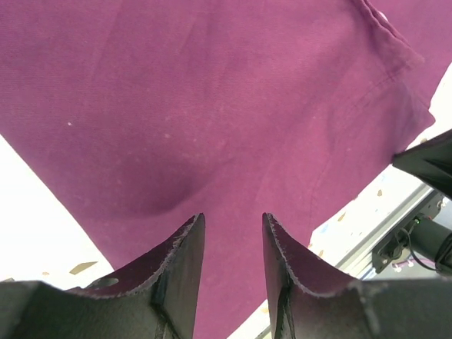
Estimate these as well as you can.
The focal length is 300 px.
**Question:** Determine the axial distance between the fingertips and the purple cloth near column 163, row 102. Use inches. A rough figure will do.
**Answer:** 2 in forward.

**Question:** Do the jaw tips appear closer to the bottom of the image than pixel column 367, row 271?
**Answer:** No.

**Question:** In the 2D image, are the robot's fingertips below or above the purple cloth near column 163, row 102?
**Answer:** Below.

